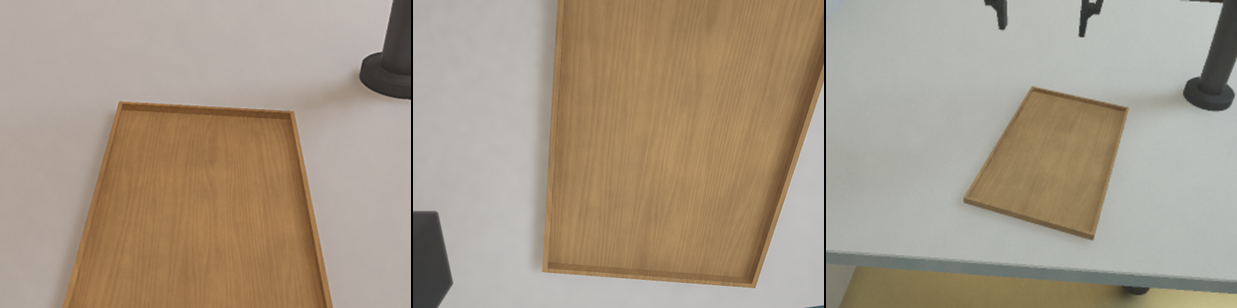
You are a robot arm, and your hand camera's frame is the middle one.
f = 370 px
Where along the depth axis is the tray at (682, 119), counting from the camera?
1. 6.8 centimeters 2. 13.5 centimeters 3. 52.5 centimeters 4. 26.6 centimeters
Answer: 4.
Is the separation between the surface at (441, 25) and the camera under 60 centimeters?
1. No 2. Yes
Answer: 2.
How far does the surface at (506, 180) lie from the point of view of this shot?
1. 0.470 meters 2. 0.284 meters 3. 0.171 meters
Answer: 2.
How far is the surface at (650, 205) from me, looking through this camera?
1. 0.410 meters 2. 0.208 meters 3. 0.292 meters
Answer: 3.
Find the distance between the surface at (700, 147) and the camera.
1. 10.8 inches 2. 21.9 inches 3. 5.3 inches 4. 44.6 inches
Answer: 1.
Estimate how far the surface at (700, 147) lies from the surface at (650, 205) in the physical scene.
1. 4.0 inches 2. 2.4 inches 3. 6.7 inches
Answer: 2.
